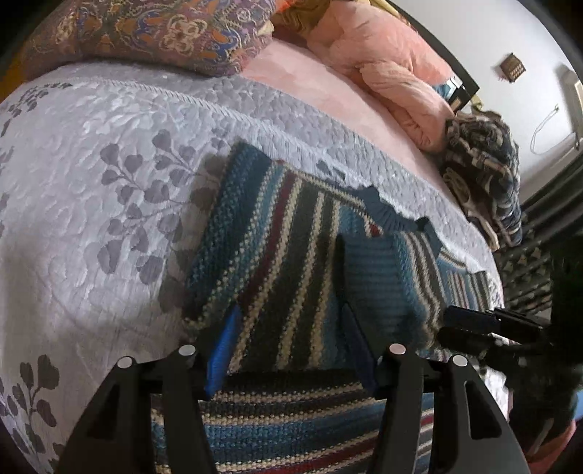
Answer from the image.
Prompt: which one is more distant the striped knit sweater @ <276, 233> or the pink blanket @ <394, 69>
Response: pink blanket

Prompt: How far does the camera sit from the spot at pixel <370, 124> in inches? Number only.
Response: 17.9

Prompt: Let me know the depth of the spot at pixel <420, 166>. (Unit: inches) Number only.
Response: 19.4

Prompt: I need to know: is the spot at pixel <272, 265> over 2.6 inches from the camera? (Y/N)
Response: Y.

Prompt: Identify the one closer to the camera: the spot at pixel <456, 127> or the spot at pixel <315, 361>.
Response: spot at pixel <315, 361>

